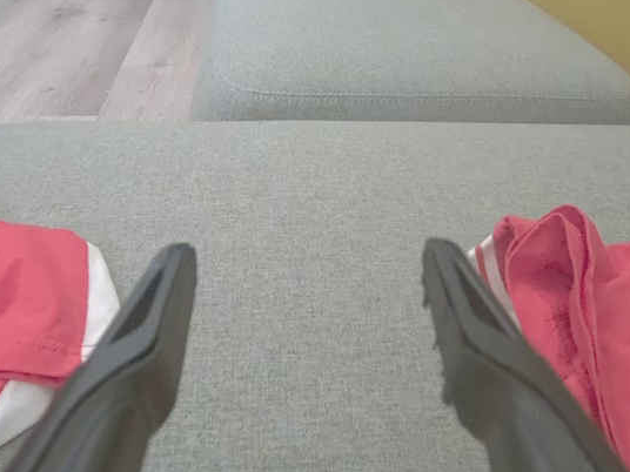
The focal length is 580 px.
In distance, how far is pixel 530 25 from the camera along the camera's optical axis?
0.80m

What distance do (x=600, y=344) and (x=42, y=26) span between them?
77.50 inches

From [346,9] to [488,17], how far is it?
20.1 cm

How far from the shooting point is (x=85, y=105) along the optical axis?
1337mm

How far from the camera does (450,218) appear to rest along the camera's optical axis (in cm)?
36.2

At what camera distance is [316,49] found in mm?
681

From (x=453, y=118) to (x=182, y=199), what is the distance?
0.40 meters

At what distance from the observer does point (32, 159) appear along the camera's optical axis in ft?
1.38

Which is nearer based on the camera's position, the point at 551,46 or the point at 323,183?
the point at 323,183

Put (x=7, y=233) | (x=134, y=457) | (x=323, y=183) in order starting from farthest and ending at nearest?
1. (x=323, y=183)
2. (x=7, y=233)
3. (x=134, y=457)

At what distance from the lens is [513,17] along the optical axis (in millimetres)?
815

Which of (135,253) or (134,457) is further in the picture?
(135,253)

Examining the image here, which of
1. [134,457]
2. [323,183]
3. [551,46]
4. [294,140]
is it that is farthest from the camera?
[551,46]

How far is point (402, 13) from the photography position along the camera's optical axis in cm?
77.1

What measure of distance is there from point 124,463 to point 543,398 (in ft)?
0.17

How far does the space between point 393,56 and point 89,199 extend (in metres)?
0.43

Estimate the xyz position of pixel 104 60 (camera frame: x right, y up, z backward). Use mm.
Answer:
(-588, 491, -1561)

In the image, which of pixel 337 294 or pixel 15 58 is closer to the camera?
pixel 337 294

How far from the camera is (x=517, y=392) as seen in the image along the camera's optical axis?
75mm

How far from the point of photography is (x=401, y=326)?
28.7cm

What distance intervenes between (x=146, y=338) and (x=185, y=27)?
1.93 meters

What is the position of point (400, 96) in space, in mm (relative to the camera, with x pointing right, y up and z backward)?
(97, 159, -645)

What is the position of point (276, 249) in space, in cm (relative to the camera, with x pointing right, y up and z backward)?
(-2.2, -0.7, -33.0)
